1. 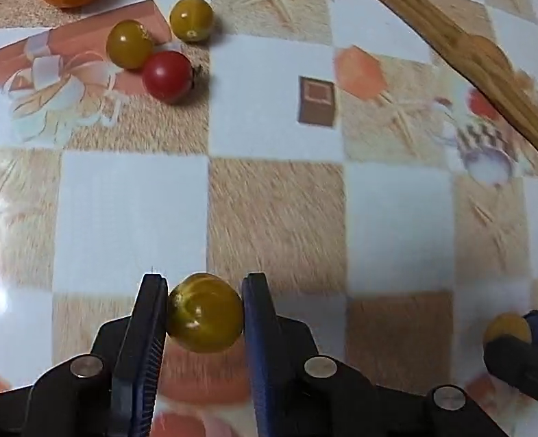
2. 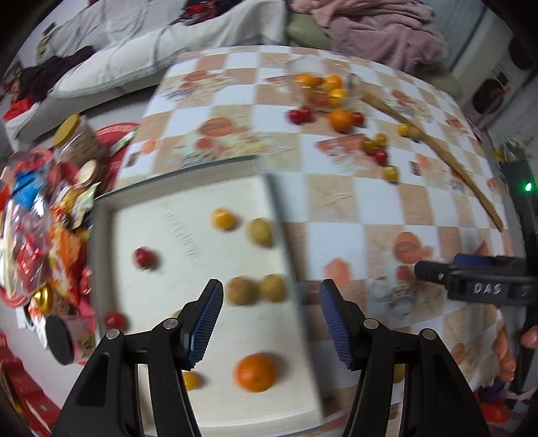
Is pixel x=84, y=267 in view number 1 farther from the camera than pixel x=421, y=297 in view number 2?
no
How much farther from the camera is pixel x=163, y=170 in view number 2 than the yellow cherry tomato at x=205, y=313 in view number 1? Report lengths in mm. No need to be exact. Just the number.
122
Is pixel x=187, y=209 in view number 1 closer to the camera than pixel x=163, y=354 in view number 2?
no
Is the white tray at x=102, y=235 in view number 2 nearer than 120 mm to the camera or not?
no
